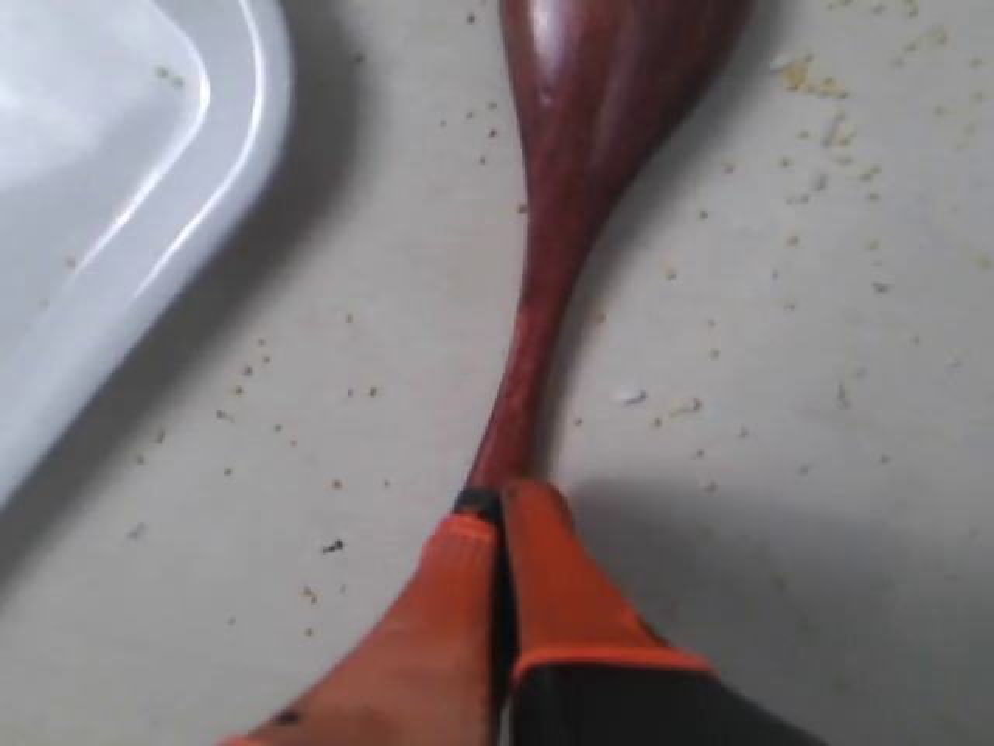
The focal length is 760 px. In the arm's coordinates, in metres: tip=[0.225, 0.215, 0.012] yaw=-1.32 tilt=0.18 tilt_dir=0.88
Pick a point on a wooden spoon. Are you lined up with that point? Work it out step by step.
Wooden spoon: at (609, 73)
Spot straight below the gripper: (513, 503)
Offset right in the image ≈ 0.013 m
Offset up in the image ≈ 0.074 m
Image right, in the arm's axes = (cos(yaw), sin(yaw)) = (cos(-1.32), sin(-1.32)) = (0.248, -0.969)
Image up, in the arm's axes = (-sin(yaw), cos(yaw)) = (0.969, 0.248)
Move = offset right × image right + offset up × image up = 0.013 × (0.248, -0.969) + 0.074 × (0.969, 0.248) = (0.075, 0.006) m
New position = tip + move = (0.225, 0.215) + (0.075, 0.006) = (0.300, 0.221) m
Length of the move = √(0.075² + 0.006²) = 0.075 m
Lined up (within 0.02 m)? 0.075 ≥ 0.02, so no
